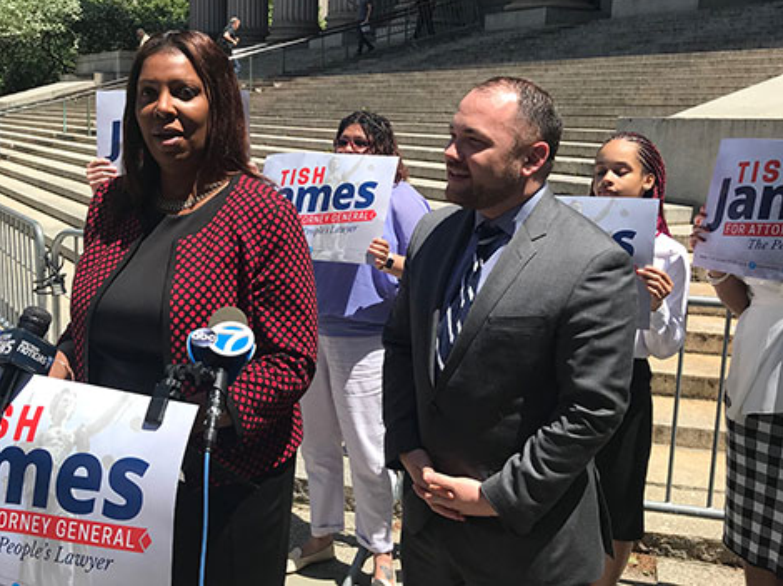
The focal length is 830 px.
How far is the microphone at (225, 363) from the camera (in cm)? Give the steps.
Opposite edges: (233, 306), (207, 446)
Physical size parallel to the image plane ≈ 30.9 cm
Size in pixels = √((233 - 207)² + (446 - 306)²) = 142 px
Depth = focal length × physical size / size in pixels = 830 × 30.9 / 142 = 180.6 cm
